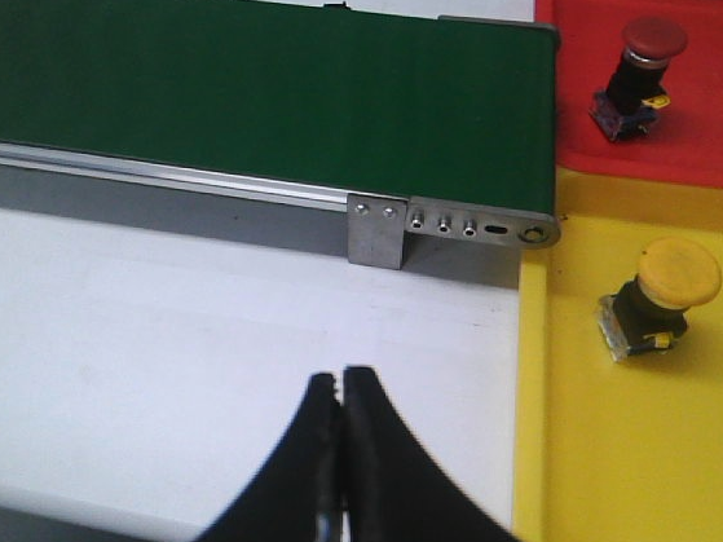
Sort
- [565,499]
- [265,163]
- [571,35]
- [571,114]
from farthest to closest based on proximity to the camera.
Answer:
[571,35] > [571,114] > [265,163] > [565,499]

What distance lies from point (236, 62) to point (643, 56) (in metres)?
0.252

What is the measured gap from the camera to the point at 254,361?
14.47 inches

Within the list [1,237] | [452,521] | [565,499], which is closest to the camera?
[452,521]

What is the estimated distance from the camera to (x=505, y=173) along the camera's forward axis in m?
0.350

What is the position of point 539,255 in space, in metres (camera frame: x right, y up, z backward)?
(0.102, 0.009, -0.372)

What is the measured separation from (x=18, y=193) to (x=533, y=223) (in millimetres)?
339

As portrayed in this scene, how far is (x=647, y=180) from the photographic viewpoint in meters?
0.398

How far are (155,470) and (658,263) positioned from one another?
0.273 meters

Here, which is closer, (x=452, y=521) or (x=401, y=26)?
(x=452, y=521)

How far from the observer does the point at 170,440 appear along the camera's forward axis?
34.3 centimetres

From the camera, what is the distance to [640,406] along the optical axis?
0.356m

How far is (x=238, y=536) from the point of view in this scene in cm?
6.8

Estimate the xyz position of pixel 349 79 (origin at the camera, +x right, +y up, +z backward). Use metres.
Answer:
(-0.007, 0.118, -0.388)

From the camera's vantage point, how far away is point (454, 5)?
1.756 feet

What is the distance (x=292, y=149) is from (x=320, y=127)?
0.023 m

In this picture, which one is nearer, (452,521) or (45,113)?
(452,521)

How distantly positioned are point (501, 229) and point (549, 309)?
6.9 cm

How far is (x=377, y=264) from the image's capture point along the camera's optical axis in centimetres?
39.9

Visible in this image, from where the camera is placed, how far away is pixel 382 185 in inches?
13.63

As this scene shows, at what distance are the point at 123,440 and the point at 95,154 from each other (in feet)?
0.523

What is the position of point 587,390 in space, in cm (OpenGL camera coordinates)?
(12.4, -6.5, -36.0)

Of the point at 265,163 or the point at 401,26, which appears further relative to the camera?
the point at 401,26
